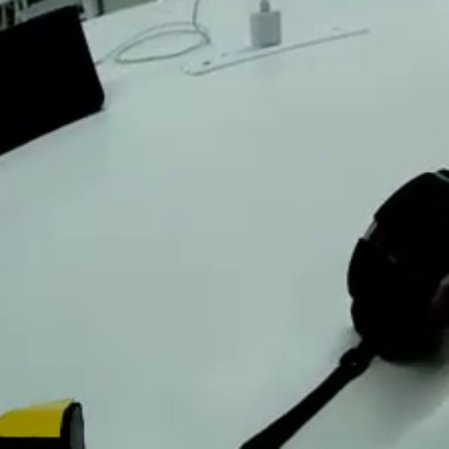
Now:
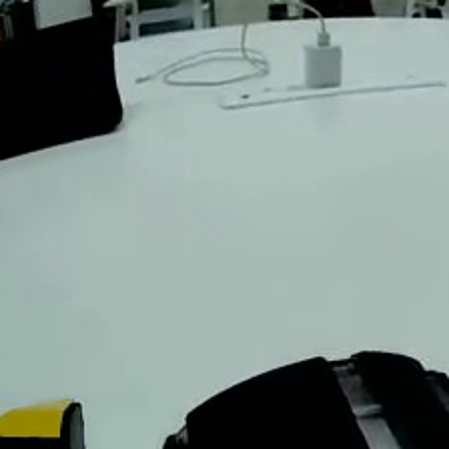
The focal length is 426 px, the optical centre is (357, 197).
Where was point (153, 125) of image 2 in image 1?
[134, 99]
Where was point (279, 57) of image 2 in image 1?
[221, 24]
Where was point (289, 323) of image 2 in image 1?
[335, 208]
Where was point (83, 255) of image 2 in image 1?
[142, 205]
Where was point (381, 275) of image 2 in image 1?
[381, 169]
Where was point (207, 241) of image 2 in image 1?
[244, 171]
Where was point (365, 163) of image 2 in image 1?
[332, 100]
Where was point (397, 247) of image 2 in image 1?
[383, 151]
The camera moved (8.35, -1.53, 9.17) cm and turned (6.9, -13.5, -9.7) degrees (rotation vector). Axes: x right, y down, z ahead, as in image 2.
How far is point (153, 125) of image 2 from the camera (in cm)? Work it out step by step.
Match in image 1: (134, 99)
Lens distortion: too large to triangulate
Depth by eye ≈ 40.5 cm
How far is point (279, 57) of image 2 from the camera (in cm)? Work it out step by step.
Match in image 1: (221, 24)
Lens distortion: too large to triangulate
Depth by eye ≈ 63.9 cm
